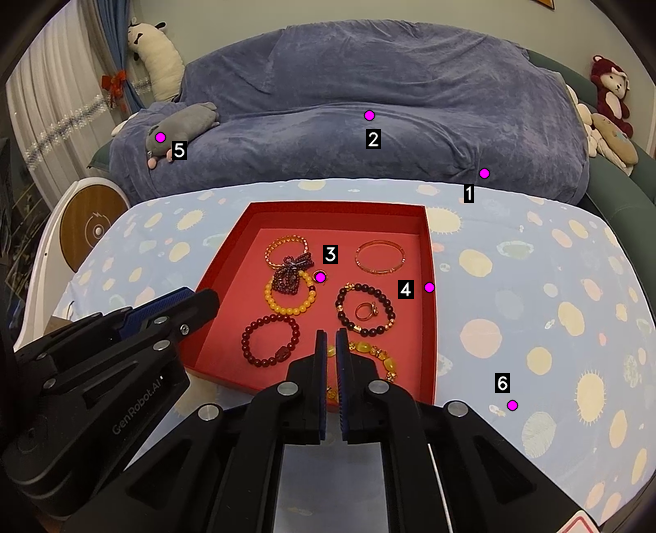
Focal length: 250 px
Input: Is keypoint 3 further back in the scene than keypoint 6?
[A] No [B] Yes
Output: B
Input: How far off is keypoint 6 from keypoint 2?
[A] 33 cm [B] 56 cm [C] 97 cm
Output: C
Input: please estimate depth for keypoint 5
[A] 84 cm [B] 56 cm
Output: A
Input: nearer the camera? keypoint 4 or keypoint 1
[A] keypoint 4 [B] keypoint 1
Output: A
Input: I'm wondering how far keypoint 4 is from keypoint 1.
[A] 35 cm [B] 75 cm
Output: B
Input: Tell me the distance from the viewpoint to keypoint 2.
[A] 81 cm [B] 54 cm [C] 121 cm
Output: A
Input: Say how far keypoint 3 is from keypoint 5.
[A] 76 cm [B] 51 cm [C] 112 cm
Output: C
